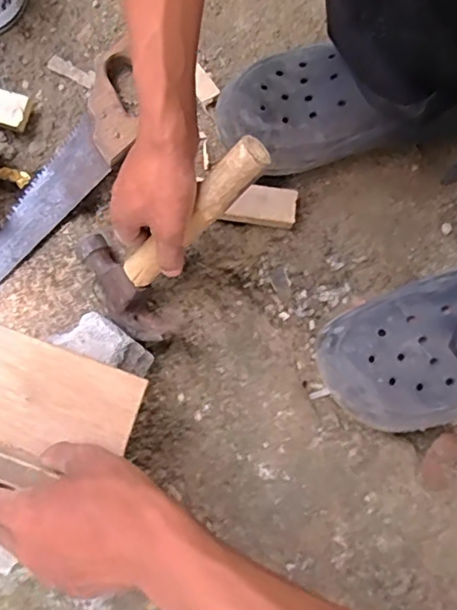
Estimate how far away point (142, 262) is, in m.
0.434
